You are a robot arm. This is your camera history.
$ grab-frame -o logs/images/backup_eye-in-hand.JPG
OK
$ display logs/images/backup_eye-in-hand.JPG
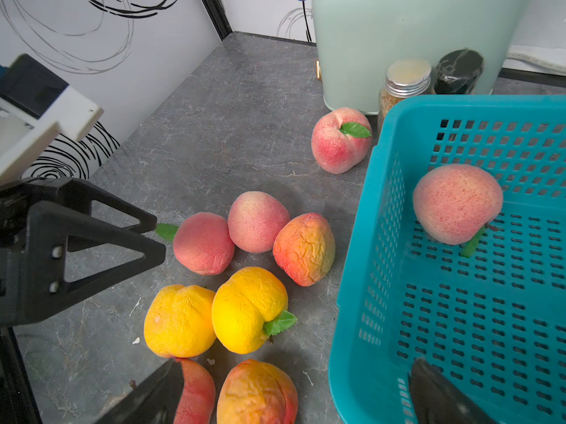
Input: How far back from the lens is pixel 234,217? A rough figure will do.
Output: 28 centimetres
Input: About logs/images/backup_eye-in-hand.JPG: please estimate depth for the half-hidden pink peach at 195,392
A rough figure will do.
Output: 23 centimetres
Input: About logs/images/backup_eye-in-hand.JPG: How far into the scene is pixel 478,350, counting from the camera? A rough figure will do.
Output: 21 centimetres
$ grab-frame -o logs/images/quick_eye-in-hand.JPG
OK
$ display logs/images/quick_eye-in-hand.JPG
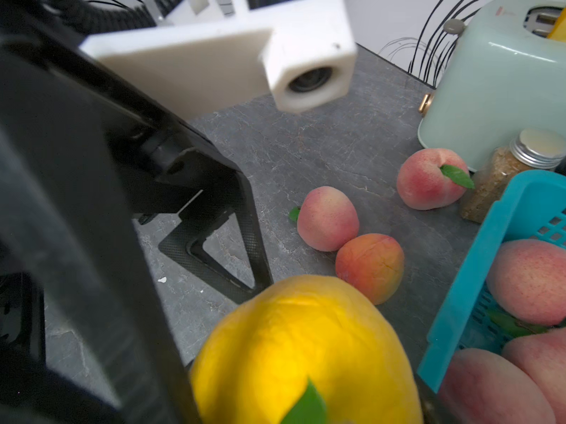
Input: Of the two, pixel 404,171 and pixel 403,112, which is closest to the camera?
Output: pixel 404,171
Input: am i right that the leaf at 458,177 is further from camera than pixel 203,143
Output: yes
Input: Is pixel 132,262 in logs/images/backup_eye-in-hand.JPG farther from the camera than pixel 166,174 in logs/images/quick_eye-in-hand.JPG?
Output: yes
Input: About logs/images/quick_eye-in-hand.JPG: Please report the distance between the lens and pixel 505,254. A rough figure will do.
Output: 22 centimetres
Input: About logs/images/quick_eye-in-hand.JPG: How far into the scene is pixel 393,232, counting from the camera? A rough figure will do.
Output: 31 centimetres
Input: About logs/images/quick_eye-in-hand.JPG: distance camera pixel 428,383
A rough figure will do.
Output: 14 centimetres
